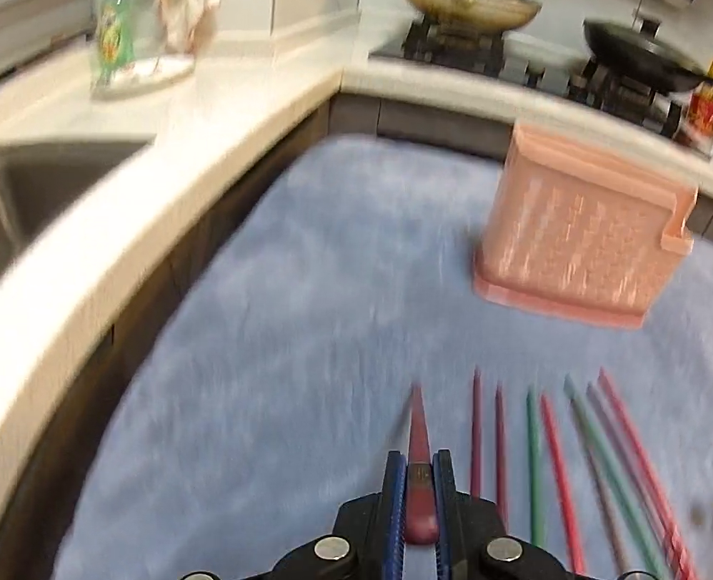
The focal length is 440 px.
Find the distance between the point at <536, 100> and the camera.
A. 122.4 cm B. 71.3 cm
B.
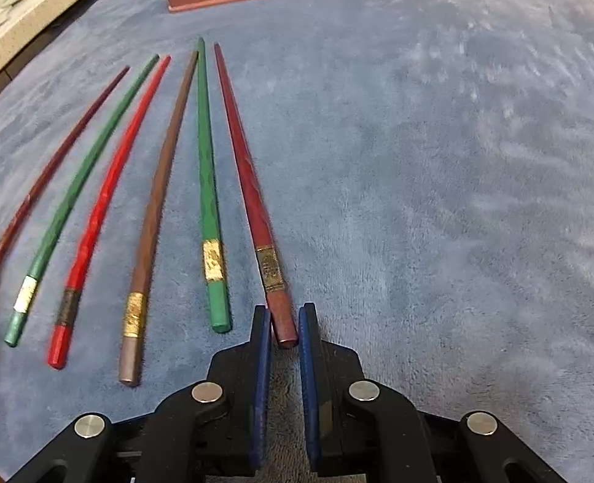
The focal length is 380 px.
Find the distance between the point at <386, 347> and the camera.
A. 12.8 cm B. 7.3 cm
A.
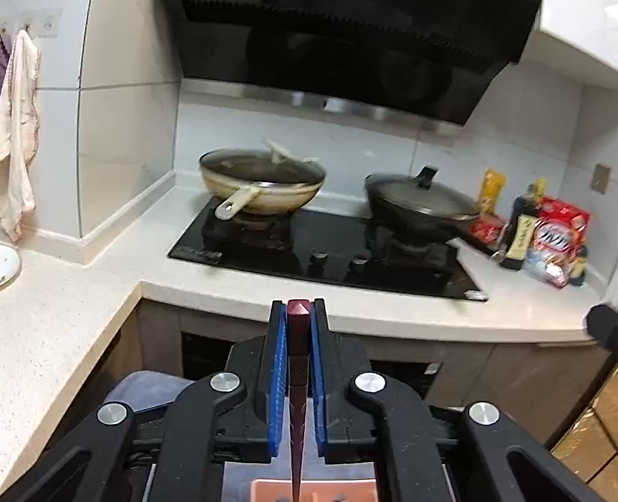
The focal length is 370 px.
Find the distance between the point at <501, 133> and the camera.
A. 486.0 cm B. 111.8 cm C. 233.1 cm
B.
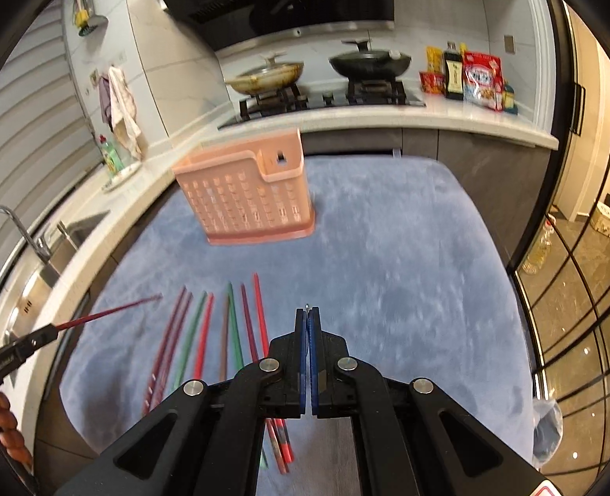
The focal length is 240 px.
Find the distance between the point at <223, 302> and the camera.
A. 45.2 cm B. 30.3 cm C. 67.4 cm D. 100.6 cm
B.
